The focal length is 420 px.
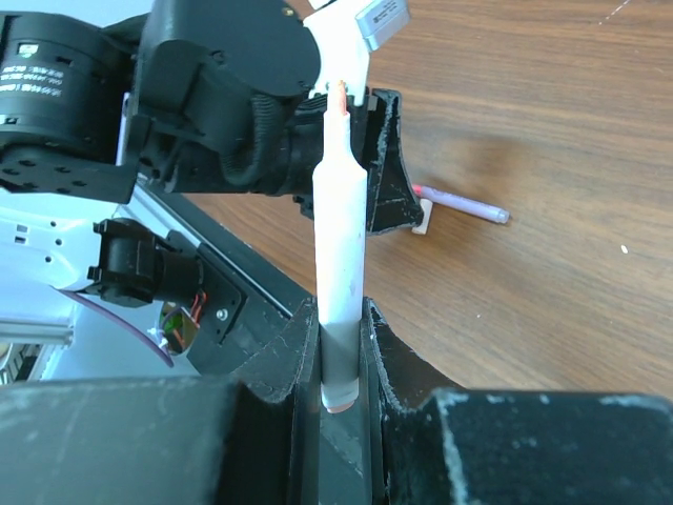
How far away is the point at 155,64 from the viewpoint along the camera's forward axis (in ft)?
0.532

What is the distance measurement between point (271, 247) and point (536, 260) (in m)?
0.288

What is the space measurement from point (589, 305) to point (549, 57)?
0.674 feet

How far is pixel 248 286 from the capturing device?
0.490 metres

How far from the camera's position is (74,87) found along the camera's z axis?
0.185 metres

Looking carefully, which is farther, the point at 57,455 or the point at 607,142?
the point at 607,142

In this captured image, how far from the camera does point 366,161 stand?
0.943ft

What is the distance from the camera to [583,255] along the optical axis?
295mm

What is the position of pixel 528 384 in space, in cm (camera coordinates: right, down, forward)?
(13.4, 9.1, 29.9)

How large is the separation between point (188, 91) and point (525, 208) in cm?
25.9

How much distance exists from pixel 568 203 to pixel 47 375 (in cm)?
87.1

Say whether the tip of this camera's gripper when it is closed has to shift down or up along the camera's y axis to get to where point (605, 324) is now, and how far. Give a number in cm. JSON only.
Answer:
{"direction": "down", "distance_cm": 2.7}

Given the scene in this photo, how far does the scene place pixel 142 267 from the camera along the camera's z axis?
442 millimetres

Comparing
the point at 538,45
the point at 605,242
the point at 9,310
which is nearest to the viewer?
the point at 605,242

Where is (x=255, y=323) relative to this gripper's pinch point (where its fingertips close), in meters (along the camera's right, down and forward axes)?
(-0.101, 0.055, 0.321)

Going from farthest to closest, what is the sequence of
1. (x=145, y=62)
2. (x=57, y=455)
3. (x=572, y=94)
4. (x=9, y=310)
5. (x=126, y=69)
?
1. (x=9, y=310)
2. (x=572, y=94)
3. (x=126, y=69)
4. (x=145, y=62)
5. (x=57, y=455)

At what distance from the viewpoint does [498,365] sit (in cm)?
31.4

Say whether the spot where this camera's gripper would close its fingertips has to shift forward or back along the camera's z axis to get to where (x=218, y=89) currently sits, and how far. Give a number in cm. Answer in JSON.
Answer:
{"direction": "forward", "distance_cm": 2.2}

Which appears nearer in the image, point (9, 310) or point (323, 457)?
point (323, 457)

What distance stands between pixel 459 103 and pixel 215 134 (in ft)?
0.856

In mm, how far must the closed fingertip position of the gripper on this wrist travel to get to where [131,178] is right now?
132

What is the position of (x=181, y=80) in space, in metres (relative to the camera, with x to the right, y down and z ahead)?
(-0.068, -0.074, 0.171)

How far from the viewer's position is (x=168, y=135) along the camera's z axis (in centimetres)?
20.7

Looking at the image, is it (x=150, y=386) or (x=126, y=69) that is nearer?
(x=150, y=386)

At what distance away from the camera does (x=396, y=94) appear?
0.269 meters

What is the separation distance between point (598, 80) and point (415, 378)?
33.5 centimetres

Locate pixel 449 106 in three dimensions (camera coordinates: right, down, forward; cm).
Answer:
(9.7, -14.2, 38.3)
